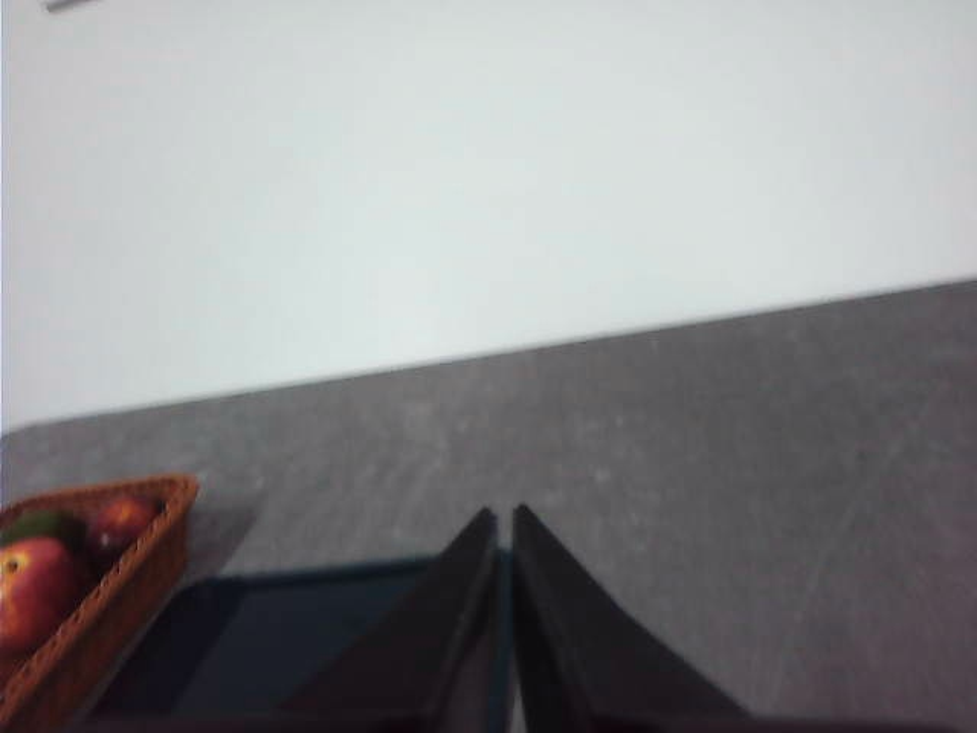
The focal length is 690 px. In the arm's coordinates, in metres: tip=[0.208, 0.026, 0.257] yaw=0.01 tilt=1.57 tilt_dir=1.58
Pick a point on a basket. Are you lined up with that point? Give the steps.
Basket: pixel (55, 678)
Spot straight below the gripper: below the picture
Error right in the picture ≈ -0.324 m
Error up in the picture ≈ 0.214 m
Picture right, in the arm's axes = (cos(yaw), sin(yaw)) = (cos(0.01), sin(0.01)) = (1.000, 0.010)
Picture up, in the arm's axes = (-sin(yaw), cos(yaw)) = (-0.010, 1.000)
Move = error right × picture right + error up × picture up = -0.324 × (1.000, 0.010) + 0.214 × (-0.010, 1.000) = (-0.326, 0.211) m
New position = tip + move = (0.208, 0.026) + (-0.326, 0.211) = (-0.118, 0.237) m
Length of the move = √((-0.326)² + 0.211²) = 0.388 m
Lined up (within 0.02 m)? 0.388 ≥ 0.02, so no
